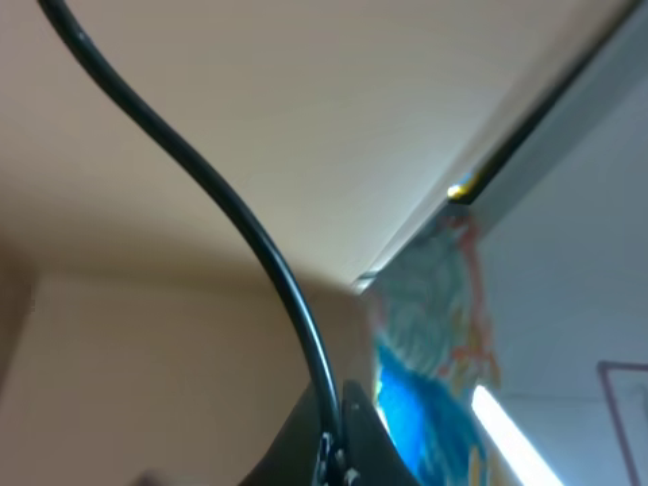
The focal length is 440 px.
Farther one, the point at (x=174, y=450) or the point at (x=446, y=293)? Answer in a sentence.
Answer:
The point at (x=446, y=293) sits farther back.
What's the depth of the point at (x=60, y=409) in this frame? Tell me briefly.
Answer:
88.3 cm.
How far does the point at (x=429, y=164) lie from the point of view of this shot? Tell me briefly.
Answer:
Approximately 62.6 cm.
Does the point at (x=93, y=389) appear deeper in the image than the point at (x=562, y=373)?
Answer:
No
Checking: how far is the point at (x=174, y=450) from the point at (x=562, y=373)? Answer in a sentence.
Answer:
I'd say 234.0 cm.
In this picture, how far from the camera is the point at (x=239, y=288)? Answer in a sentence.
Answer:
The point at (x=239, y=288) sits about 103.5 cm away.
